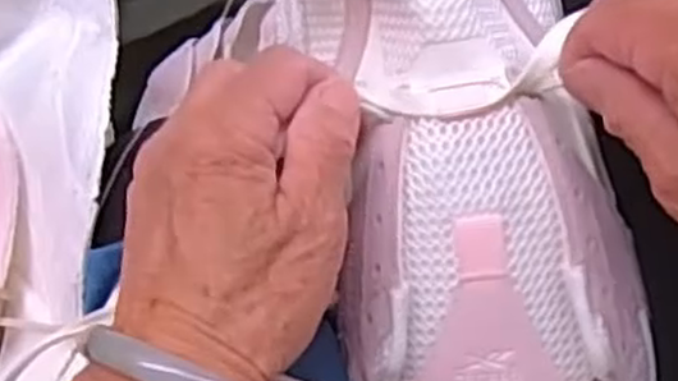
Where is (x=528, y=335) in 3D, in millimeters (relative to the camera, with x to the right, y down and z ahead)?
(62, 48, 315)

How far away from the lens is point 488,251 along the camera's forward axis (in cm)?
30.9

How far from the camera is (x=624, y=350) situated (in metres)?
0.32

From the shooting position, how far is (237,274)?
25.9cm

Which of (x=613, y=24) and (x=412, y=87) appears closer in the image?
(x=613, y=24)

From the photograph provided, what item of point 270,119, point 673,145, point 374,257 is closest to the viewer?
point 673,145

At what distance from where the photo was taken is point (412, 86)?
310 millimetres

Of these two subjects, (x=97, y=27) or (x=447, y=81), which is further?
(x=97, y=27)

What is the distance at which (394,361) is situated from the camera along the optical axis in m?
0.31

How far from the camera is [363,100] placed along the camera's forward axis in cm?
31.5

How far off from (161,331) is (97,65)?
0.14 metres

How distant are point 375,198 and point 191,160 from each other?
7.2 cm

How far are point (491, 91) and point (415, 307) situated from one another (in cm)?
7.4

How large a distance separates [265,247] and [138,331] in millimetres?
42

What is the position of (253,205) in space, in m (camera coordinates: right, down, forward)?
(-0.024, 0.004, 0.264)

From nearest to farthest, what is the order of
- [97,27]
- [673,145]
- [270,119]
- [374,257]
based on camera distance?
[673,145]
[270,119]
[374,257]
[97,27]

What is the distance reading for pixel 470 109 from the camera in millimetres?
308

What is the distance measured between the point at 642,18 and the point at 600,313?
0.10 meters

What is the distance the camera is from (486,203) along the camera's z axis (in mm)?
309

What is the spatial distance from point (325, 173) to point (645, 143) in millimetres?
90

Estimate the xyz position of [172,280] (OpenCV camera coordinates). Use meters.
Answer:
(-0.046, 0.025, 0.262)

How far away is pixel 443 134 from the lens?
0.31 meters

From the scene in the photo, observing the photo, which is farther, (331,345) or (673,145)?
(331,345)
